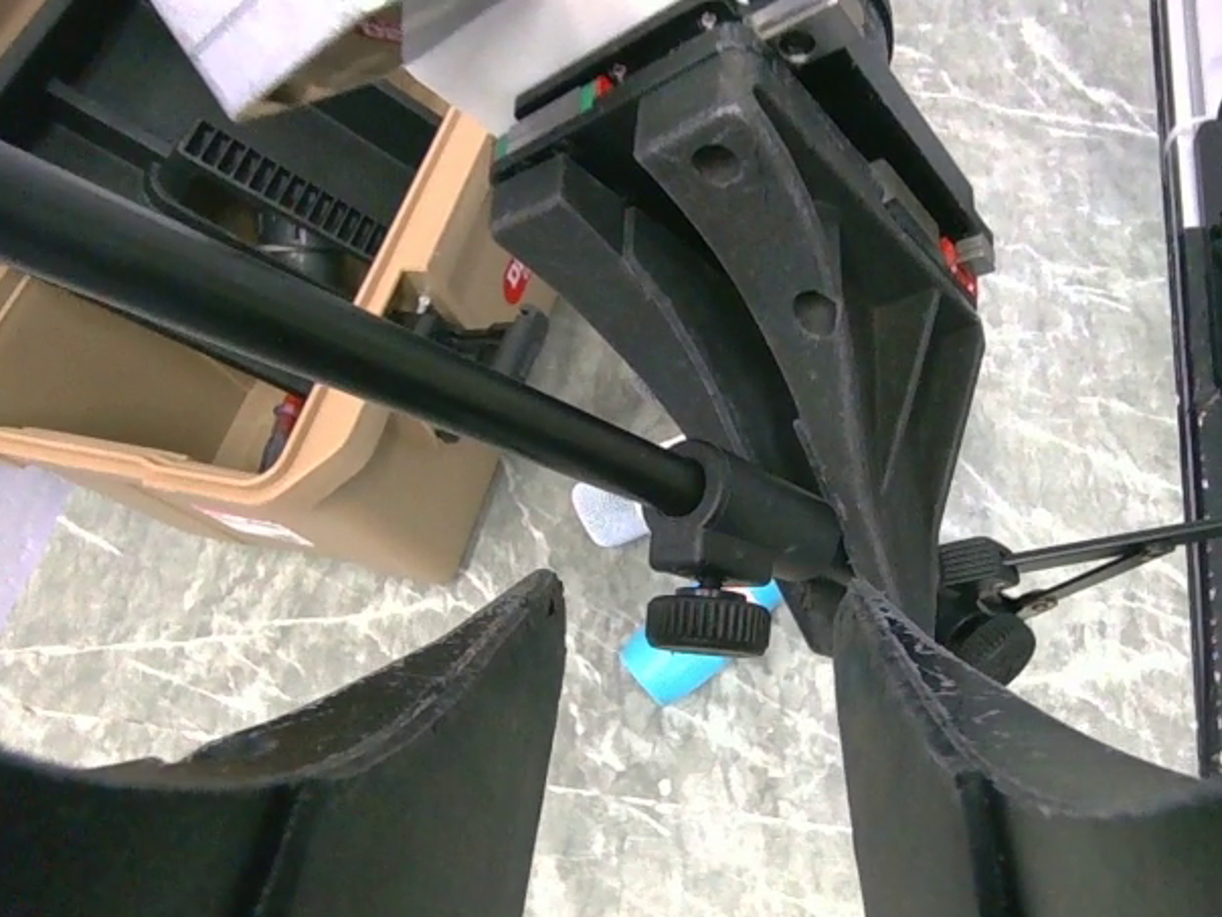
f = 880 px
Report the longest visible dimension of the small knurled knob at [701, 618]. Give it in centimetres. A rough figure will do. Around 2 centimetres
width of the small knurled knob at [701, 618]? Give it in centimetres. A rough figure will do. Around 1 centimetre
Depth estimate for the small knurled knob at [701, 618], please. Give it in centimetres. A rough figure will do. Around 15 centimetres
